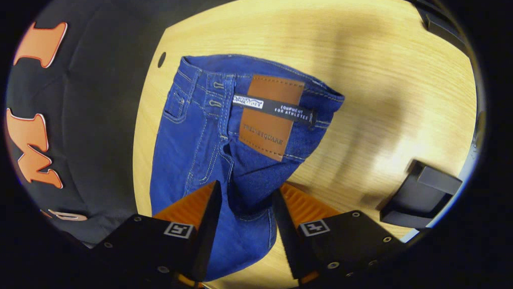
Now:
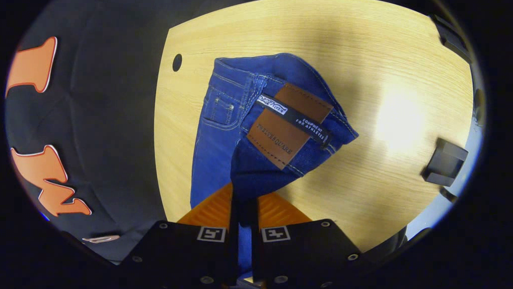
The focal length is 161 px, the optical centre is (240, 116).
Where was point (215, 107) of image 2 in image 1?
[173, 101]
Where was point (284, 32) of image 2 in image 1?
[242, 30]
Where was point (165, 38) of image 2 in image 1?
[161, 36]
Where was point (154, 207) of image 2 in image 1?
[125, 196]
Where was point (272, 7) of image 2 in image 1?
[240, 8]
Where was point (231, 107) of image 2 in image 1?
[182, 101]
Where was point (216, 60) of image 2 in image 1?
[182, 58]
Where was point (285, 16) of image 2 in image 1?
[247, 16]
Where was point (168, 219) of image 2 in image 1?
[138, 210]
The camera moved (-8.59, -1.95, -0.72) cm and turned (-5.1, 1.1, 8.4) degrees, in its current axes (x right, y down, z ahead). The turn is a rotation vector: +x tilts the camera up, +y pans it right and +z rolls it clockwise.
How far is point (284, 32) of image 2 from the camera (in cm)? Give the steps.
In image 1: (242, 30)
Lens distortion: too large to triangulate
Estimated depth: about 19.5 cm
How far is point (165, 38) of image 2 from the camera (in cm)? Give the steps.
In image 1: (161, 36)
Lens distortion: too large to triangulate
Estimated depth: about 41.1 cm
